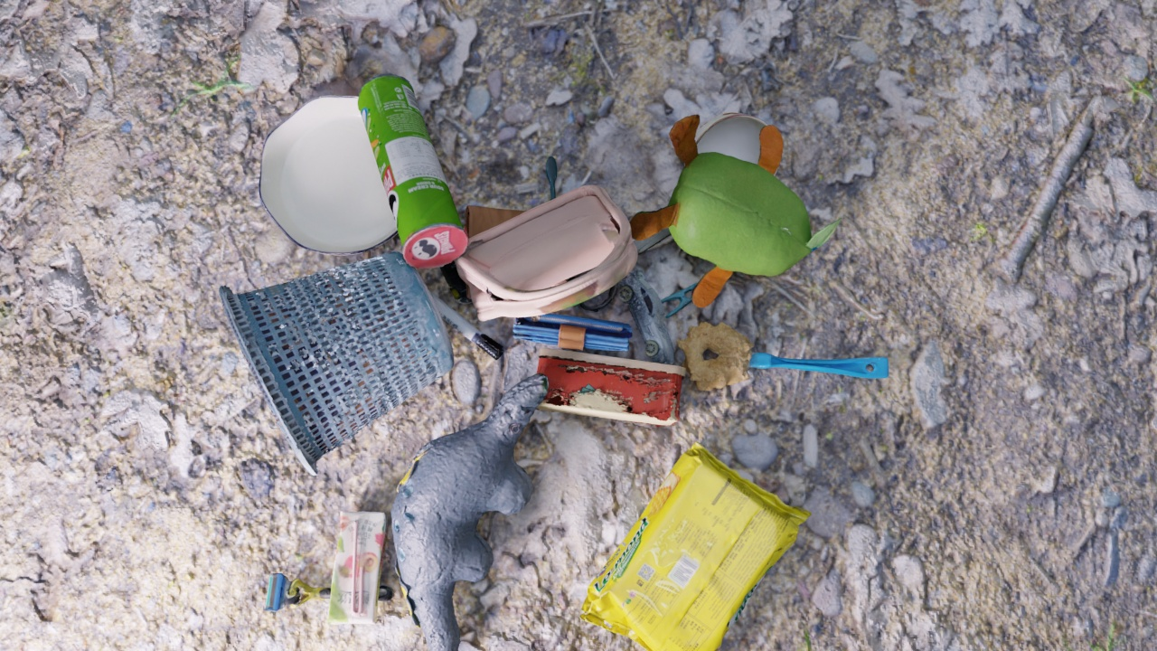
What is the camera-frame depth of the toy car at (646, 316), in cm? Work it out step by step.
Edge pixels: (630, 273), (670, 364)
True size across the line of sight ≈ 11.8 cm
Size in the image = √((670 − 630)² + (364 − 273)²) = 99 px
Focal length ≈ 830 px
Depth = focal length × true size ÷ size in the image = 830 × 11.8 ÷ 99 = 98.9 cm
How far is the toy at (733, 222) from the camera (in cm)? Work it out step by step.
Edge pixels: (678, 120), (777, 276)
True size across the line of sight ≈ 21.3 cm
Size in the image = √((777 − 678)² + (276 − 120)²) = 185 px
Depth = focal length × true size ÷ size in the image = 830 × 21.3 ÷ 185 = 95.6 cm
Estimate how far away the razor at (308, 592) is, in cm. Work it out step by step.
Edge pixels: (266, 592), (393, 592)
True size across the line of sight ≈ 14.7 cm
Size in the image = 393 − 266 = 127 px
Depth = focal length × true size ÷ size in the image = 830 × 14.7 ÷ 127 = 96.1 cm
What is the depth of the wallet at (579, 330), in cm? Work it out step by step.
Edge pixels: (513, 325), (629, 339)
True size across the line of sight ≈ 13.6 cm
Size in the image = √((629 − 513)² + (339 − 325)²) = 117 px
Depth = focal length × true size ÷ size in the image = 830 × 13.6 ÷ 117 = 96.5 cm
